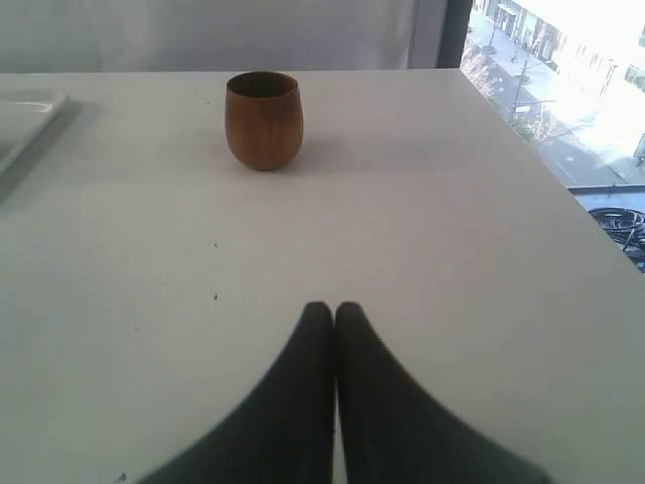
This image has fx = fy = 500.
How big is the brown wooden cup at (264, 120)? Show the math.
Actual size ≈ 10.0 cm
Edges: (264, 72), (264, 170)
Apparent size = 170 - 72 = 98 px
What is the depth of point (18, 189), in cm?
44.9
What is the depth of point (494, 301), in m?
0.35
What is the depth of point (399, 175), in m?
0.49
